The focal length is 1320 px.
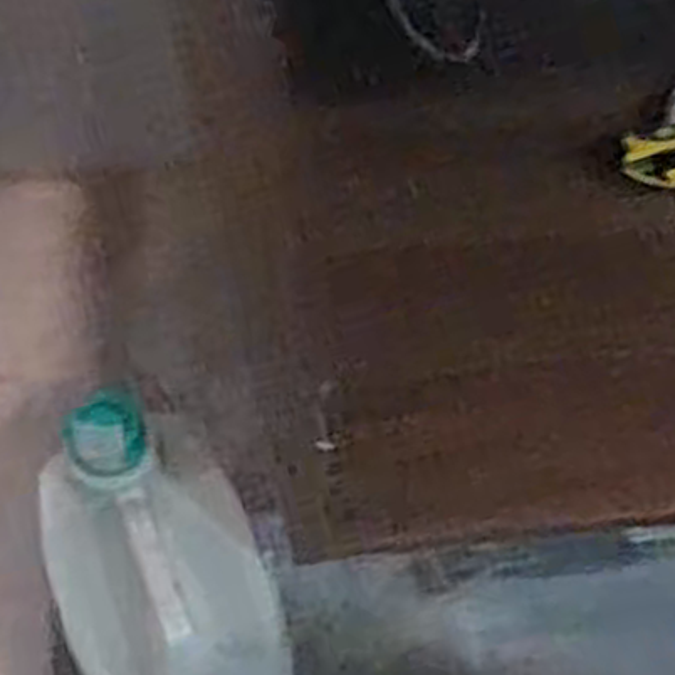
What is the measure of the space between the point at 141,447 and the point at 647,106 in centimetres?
39.7

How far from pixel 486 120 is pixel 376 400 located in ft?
0.679

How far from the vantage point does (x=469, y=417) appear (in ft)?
2.980

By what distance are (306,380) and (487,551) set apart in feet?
0.564

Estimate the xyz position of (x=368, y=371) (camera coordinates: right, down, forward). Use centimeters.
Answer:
(2.2, 2.3, 91.0)

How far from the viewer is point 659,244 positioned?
0.860m

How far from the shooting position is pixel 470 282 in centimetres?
88.7

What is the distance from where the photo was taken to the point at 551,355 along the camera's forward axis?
893 millimetres

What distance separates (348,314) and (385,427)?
0.082m

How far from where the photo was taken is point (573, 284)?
878 millimetres

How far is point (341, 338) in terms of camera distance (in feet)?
2.978

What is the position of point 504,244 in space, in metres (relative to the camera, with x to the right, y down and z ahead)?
(0.112, -0.063, 0.880)

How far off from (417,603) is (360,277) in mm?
226

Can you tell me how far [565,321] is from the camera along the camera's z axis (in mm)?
885

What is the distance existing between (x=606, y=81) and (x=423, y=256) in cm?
16.9

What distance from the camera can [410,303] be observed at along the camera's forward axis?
89.7cm

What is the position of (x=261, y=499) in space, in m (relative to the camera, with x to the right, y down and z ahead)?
(-0.051, 0.110, 0.908)

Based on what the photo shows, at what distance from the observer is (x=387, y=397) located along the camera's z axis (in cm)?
91.3
